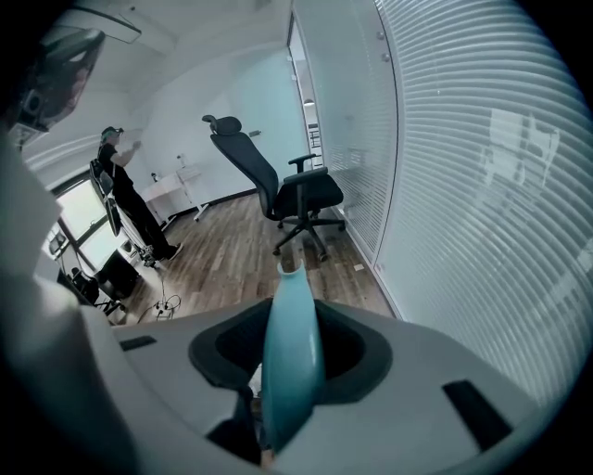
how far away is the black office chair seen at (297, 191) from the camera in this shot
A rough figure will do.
Close to 0.77 m.
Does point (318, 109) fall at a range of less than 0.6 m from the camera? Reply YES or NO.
NO.
